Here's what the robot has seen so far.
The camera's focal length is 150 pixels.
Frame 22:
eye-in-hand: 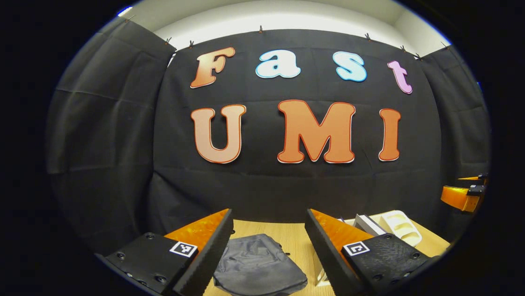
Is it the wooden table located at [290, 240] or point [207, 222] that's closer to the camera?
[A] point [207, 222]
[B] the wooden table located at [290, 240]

A

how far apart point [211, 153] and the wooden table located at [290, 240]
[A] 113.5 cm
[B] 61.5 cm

B

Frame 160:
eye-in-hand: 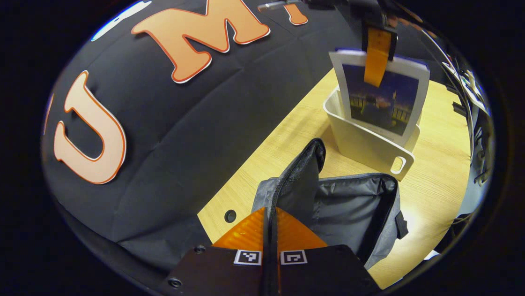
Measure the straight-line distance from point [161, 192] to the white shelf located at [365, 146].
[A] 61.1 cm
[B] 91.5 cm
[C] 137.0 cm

A

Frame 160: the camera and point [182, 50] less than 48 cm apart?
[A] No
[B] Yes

B

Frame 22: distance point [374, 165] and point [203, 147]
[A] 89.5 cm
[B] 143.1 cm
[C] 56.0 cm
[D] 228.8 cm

A

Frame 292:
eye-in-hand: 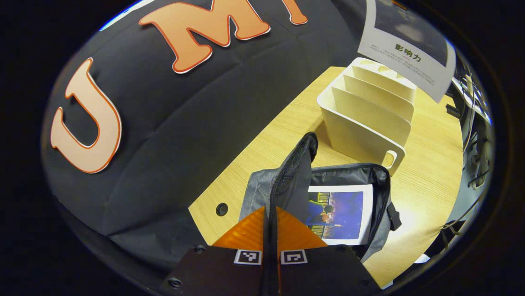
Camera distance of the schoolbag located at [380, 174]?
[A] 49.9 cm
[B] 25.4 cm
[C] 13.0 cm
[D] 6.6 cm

B

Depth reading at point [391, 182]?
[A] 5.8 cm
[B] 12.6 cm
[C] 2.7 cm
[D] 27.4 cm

D

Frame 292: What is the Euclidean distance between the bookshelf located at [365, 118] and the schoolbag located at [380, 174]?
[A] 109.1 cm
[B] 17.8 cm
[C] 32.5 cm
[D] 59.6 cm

B

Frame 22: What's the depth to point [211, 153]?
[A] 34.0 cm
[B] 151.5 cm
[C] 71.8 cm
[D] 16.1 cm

C

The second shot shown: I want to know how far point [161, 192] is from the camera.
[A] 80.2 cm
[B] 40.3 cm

B

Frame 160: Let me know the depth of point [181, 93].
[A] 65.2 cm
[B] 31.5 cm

B

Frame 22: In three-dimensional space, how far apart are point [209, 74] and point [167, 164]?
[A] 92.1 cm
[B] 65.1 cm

B

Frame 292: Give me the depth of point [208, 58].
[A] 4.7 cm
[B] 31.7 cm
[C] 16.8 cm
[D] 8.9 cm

B

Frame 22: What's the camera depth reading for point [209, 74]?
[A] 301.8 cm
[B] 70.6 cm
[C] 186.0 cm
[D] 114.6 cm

B

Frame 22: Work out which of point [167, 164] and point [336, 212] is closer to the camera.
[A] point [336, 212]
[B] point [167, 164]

A

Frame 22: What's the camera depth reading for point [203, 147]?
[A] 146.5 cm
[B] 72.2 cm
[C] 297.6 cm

B

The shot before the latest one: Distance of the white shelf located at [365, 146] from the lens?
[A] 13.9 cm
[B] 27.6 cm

B

